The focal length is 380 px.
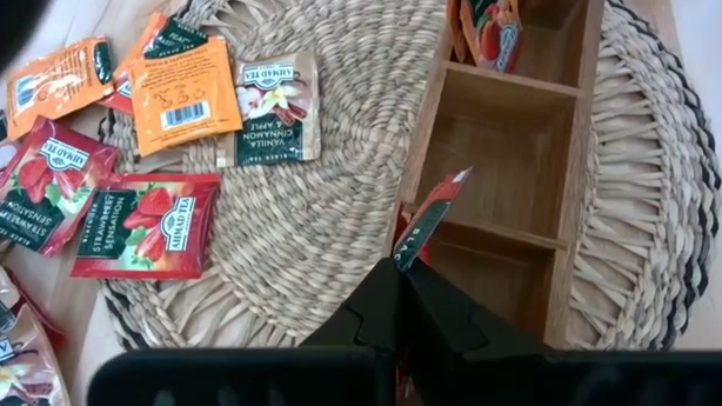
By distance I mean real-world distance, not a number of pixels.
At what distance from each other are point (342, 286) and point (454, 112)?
117mm

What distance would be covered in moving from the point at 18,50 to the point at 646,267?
441 millimetres

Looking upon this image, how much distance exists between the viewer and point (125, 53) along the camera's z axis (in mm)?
277

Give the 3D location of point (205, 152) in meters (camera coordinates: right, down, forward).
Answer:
(-0.098, -0.032, 0.241)

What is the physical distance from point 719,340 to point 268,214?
0.818 ft

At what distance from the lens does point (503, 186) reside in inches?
8.38

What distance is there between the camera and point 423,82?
24.5 cm

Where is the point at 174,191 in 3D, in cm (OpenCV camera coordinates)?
(-11.2, -0.7, 23.0)

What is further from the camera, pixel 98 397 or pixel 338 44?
pixel 338 44

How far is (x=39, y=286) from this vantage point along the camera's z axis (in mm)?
224

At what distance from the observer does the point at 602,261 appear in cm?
20.4

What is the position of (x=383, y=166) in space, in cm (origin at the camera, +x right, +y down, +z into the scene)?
(1.4, -2.2, 22.9)

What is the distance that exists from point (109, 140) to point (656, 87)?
0.351 metres

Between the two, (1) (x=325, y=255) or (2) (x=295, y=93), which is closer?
(1) (x=325, y=255)

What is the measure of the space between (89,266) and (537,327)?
0.237 metres

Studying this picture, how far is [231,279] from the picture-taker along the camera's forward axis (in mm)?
215

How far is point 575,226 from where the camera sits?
0.162 metres

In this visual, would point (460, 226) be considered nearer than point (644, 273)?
Yes

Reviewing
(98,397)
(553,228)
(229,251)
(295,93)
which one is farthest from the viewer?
(295,93)

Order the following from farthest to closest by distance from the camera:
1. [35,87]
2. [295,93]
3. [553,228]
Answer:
[35,87], [295,93], [553,228]

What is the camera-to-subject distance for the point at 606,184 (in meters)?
0.218

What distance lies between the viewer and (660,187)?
214 mm

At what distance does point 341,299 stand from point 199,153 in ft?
0.421
